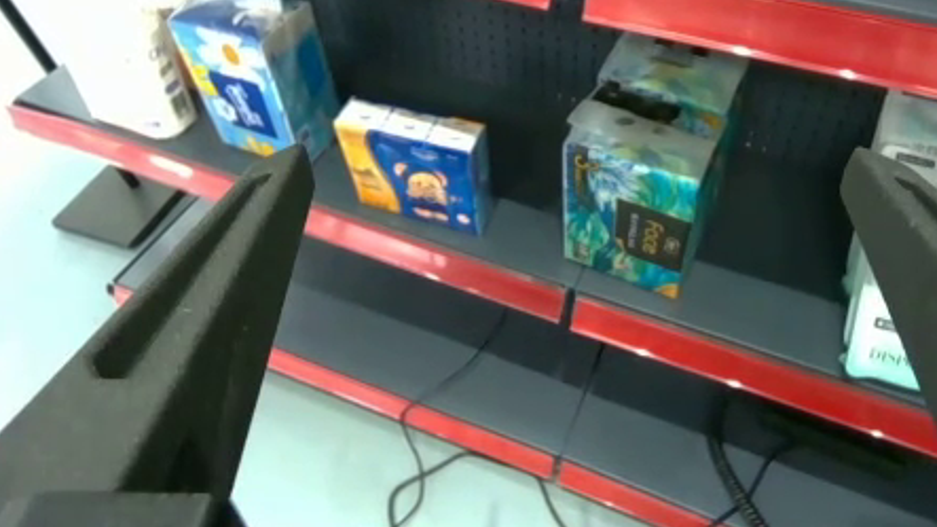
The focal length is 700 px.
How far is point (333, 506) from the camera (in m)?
1.089
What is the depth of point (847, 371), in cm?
66.8
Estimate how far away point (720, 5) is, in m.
0.434
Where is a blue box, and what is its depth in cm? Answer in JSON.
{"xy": [250, 51], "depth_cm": 72.6}
